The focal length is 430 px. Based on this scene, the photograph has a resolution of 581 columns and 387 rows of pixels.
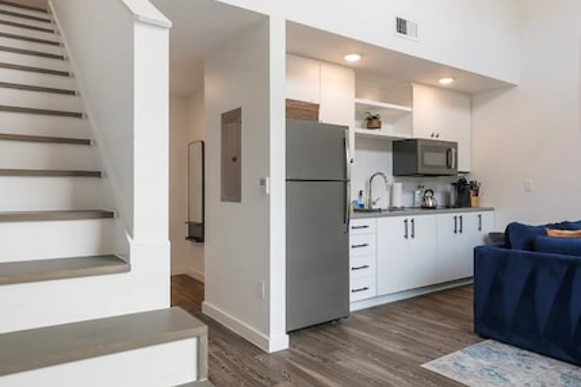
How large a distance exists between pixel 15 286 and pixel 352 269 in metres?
2.89

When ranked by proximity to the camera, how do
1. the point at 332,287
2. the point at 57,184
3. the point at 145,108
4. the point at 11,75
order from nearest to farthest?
the point at 145,108, the point at 57,184, the point at 11,75, the point at 332,287

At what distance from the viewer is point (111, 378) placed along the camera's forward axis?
1.40 metres

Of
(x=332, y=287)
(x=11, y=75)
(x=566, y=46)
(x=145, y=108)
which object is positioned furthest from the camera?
(x=566, y=46)

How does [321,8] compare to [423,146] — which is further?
[423,146]

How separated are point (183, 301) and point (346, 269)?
1.79 meters

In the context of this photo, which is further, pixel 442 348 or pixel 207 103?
pixel 207 103

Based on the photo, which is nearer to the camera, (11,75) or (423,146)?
(11,75)

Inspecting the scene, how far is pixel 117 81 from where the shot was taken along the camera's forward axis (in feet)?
6.73

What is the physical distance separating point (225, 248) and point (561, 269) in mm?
2488

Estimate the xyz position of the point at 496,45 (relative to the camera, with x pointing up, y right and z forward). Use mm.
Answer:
(1661, 2315, 4759)

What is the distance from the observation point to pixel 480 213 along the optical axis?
5.14m

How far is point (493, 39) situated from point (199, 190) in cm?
377

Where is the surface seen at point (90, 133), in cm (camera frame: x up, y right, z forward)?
(35, -119, 258)

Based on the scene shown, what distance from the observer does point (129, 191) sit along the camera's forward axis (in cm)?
182

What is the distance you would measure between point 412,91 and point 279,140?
2.49 meters

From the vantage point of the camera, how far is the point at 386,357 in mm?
2863

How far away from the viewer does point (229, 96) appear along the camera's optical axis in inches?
142

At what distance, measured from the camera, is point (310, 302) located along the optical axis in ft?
11.3

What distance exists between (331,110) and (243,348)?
2360 millimetres

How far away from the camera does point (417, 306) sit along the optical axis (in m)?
4.15

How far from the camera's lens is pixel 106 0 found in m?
2.23

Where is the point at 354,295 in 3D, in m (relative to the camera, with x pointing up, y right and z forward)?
(-0.95, 0.59, 3.93)
